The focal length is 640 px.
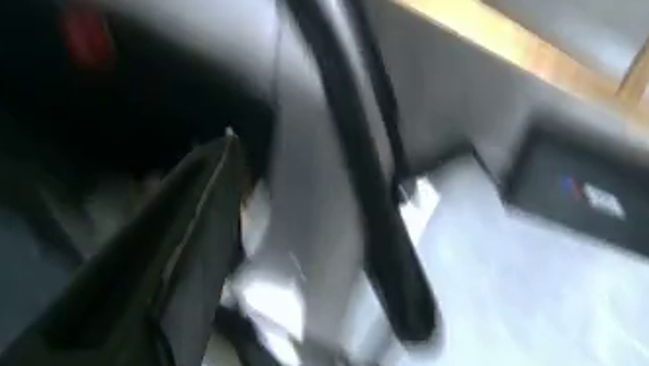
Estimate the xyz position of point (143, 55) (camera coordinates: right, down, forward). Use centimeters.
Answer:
(-16.4, -11.9, 63.1)

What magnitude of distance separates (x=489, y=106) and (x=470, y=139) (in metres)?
0.046

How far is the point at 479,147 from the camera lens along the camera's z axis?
0.736 metres

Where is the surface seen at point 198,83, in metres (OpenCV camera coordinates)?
(-0.115, -0.094, 0.630)

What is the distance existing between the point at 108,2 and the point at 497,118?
0.414 m

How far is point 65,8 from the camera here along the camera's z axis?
0.628 m

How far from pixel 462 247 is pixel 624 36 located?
318 mm

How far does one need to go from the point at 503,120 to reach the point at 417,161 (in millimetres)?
113

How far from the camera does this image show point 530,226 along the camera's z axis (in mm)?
762

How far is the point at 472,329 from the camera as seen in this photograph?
0.826 m

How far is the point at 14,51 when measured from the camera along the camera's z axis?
64.1 cm

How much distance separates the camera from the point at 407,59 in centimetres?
71.2

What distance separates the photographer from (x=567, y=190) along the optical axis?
0.714 meters

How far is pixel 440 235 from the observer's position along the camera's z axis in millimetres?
788

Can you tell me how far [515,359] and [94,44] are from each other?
62.2 cm

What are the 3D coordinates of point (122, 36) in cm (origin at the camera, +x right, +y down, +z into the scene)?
(-18.2, -13.6, 62.8)

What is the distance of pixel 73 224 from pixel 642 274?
0.664 m

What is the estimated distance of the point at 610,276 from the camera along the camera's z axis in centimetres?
76.7
